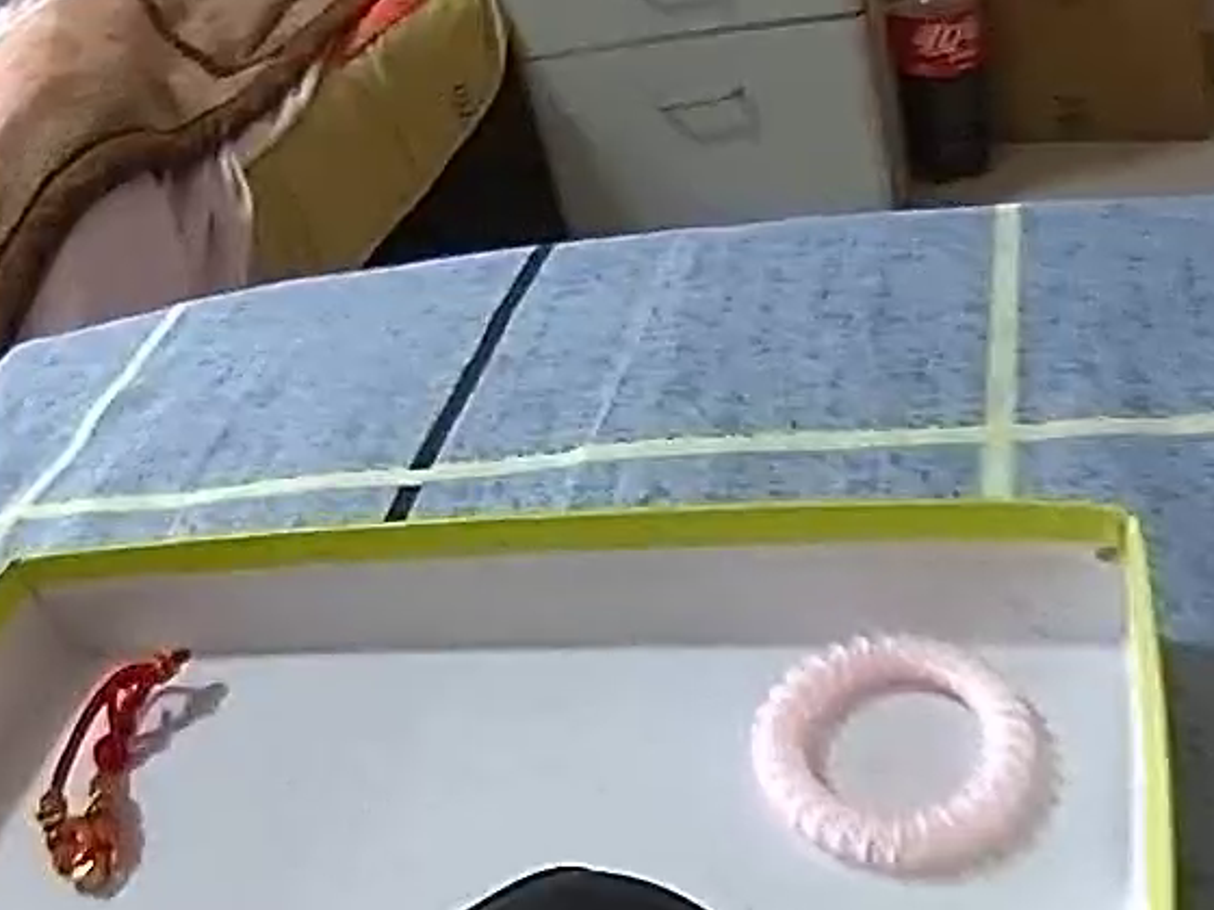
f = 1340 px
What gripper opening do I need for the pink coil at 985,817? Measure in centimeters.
I'd say 5.4 centimeters.

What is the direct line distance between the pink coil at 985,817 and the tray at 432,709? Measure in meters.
I get 0.123 meters.

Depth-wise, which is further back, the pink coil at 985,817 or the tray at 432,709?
The tray is the more distant one.

